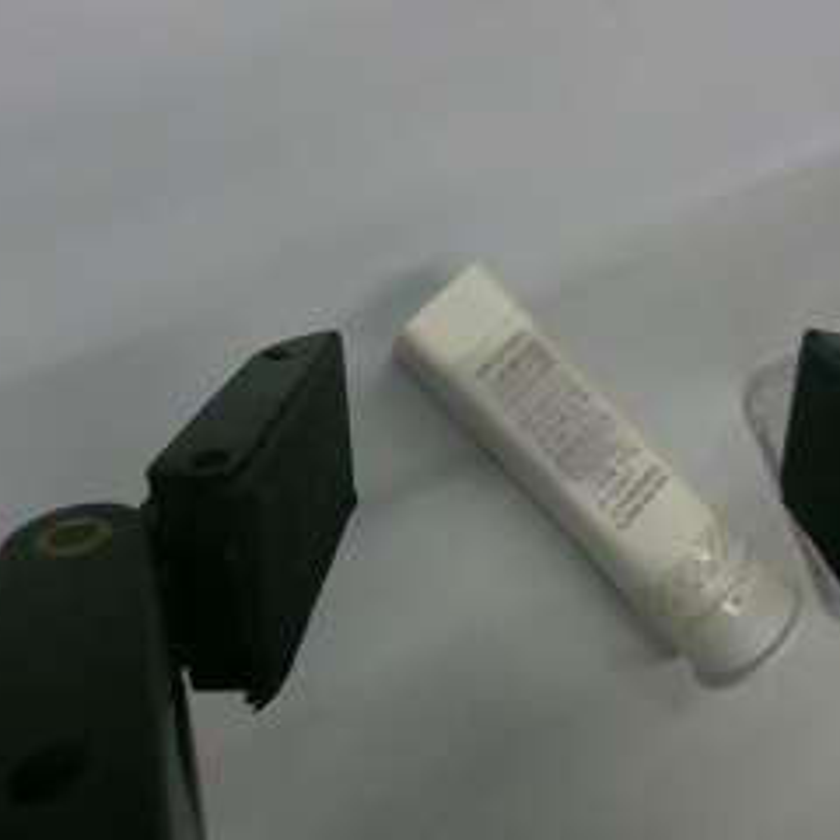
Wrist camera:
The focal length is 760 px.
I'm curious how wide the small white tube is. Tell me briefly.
Something like 0.8 in.
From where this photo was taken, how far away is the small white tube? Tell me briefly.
5.2 in from the camera.
